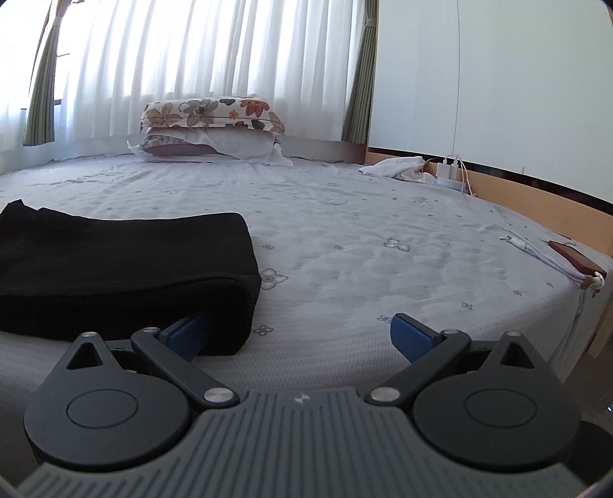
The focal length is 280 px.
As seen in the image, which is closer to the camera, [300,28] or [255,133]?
[255,133]

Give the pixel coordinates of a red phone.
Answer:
(575, 259)

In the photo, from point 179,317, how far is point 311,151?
1878mm

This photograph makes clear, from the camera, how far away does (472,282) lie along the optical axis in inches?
9.86

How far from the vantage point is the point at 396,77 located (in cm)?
139.3

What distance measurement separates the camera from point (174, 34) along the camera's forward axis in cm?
132.7

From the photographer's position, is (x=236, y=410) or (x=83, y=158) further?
(x=83, y=158)

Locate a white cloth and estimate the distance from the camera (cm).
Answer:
(399, 167), 114.8 cm

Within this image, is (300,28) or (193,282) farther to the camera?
(300,28)

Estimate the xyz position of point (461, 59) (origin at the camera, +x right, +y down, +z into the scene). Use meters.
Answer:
(0.685, -0.792, 0.912)

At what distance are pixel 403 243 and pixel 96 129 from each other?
76.51 inches

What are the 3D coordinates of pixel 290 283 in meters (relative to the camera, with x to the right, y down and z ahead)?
(-0.011, 0.034, 0.234)

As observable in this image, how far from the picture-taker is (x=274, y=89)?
1677 mm

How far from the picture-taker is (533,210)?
2.314ft

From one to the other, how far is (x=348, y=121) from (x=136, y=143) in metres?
1.43

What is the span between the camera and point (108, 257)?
0.611 feet

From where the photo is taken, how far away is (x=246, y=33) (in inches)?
57.49

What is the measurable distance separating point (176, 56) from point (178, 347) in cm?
193.3

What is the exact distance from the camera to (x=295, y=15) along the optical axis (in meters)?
1.50

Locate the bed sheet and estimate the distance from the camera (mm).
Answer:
[383,238], 376 mm
